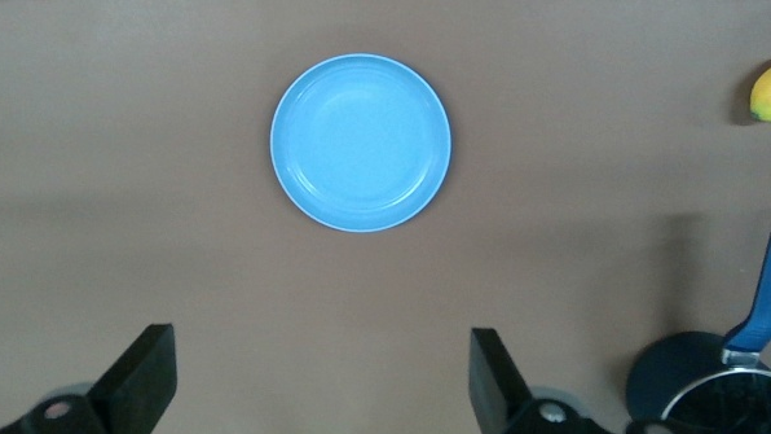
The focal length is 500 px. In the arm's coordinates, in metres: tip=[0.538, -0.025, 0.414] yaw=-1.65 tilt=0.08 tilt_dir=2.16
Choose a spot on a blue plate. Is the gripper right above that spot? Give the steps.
Blue plate: at (361, 141)
Spot straight below the gripper: (369, 149)
Gap right in the picture ≈ -0.010 m
Gap up in the picture ≈ 0.009 m
Picture right, in the arm's axes = (cos(yaw), sin(yaw)) = (cos(-1.65), sin(-1.65)) = (-0.079, -0.997)
Picture up, in the arm's axes = (-sin(yaw), cos(yaw)) = (0.997, -0.079)
Move = gap right · picture right + gap up · picture up = -0.010 · (-0.079, -0.997) + 0.009 · (0.997, -0.079) = (0.010, 0.009) m
Target = tip + move = (0.538, -0.025) + (0.010, 0.009) = (0.548, -0.016) m
Length of the move = √(0.010² + 0.009²) = 0.013 m
Lined up (within 0.02 m)? 0.013 < 0.02, so yes
